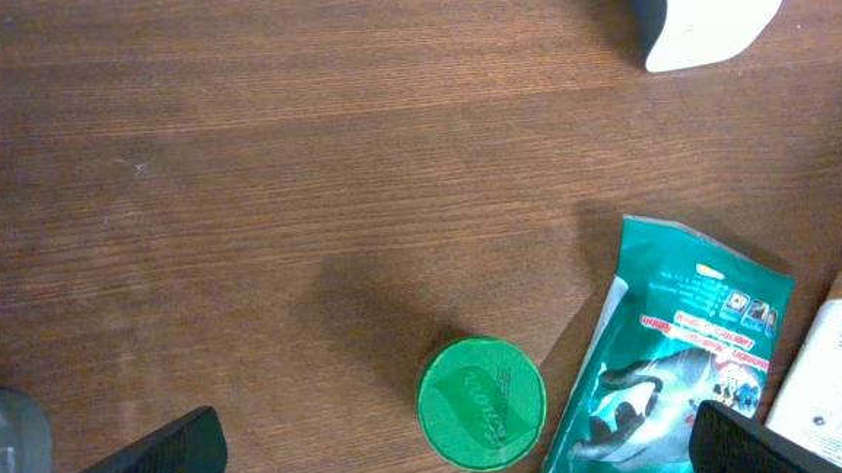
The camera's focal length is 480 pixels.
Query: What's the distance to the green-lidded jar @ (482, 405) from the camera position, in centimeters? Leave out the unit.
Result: 24.3
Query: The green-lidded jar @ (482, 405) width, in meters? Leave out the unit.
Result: 0.067
